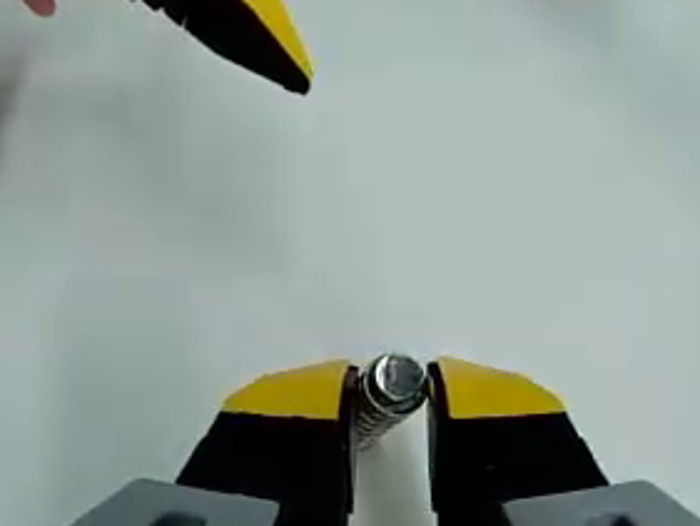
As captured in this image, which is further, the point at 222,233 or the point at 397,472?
the point at 222,233

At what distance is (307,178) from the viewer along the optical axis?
0.712 feet

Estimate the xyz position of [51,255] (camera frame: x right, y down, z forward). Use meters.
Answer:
(-0.110, 0.003, 0.175)

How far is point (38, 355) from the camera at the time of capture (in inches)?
6.08

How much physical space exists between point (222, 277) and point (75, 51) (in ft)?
0.513

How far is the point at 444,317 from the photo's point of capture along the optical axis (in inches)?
7.57

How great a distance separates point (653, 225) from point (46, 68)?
32.0 centimetres

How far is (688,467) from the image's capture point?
0.167 meters

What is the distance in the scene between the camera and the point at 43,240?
6.95 inches

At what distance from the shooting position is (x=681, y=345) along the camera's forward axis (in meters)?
0.199

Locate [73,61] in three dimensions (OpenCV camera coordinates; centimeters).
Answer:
(-14.4, -9.5, 23.0)

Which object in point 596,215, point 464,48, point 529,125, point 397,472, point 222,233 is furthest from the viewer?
point 464,48

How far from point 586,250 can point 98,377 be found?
0.201 meters

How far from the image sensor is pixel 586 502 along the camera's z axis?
61mm

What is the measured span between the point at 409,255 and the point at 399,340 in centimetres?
3.7

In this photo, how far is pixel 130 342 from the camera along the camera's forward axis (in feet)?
0.542

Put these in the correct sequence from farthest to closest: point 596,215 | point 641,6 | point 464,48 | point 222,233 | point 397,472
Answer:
point 641,6
point 464,48
point 596,215
point 222,233
point 397,472

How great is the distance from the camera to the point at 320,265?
195mm

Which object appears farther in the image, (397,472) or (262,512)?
(397,472)

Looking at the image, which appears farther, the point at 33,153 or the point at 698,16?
the point at 698,16

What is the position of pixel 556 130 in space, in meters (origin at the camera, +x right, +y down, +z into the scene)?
(0.113, -0.069, 0.266)

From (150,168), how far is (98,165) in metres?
0.023

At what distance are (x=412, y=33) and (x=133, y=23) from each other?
0.541 feet
